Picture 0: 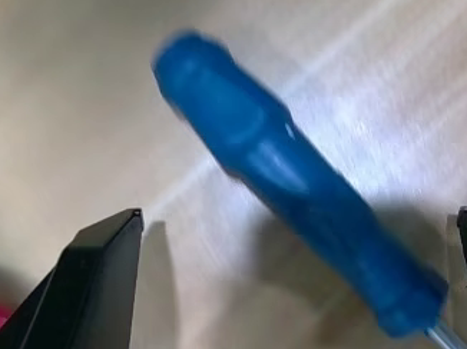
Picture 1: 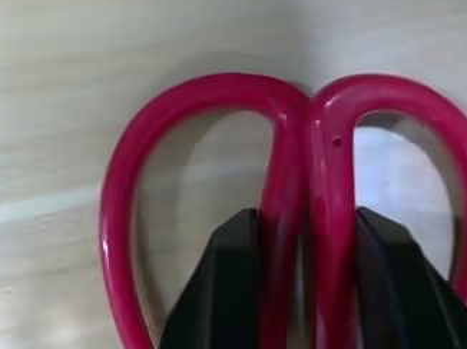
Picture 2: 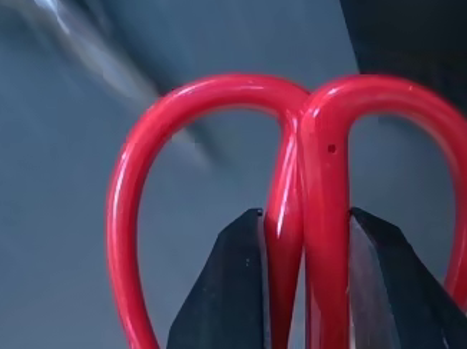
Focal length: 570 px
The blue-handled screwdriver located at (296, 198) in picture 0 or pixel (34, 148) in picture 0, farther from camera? That's pixel (34, 148) in picture 0.
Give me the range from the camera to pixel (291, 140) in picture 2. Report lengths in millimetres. I'd estimate 121 millimetres.
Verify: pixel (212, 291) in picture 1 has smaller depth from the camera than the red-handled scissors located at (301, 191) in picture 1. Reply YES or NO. YES.
